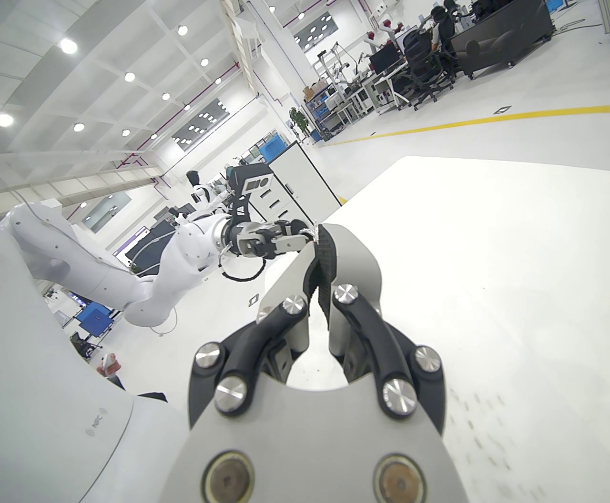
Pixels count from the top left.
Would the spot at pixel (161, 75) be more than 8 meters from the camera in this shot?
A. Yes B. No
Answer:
B
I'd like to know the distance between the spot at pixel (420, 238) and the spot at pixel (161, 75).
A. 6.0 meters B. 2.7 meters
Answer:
A
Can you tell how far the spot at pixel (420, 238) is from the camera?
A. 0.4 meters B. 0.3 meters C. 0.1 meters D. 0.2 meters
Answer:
A
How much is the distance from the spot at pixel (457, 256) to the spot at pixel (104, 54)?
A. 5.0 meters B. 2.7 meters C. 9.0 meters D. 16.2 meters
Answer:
A
